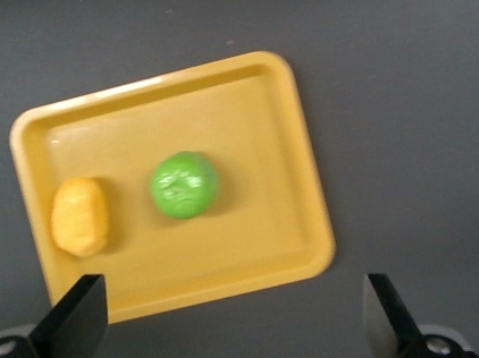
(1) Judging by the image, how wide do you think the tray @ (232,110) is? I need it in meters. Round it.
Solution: 0.33 meters
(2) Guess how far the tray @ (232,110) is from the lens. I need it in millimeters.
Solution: 522 millimeters
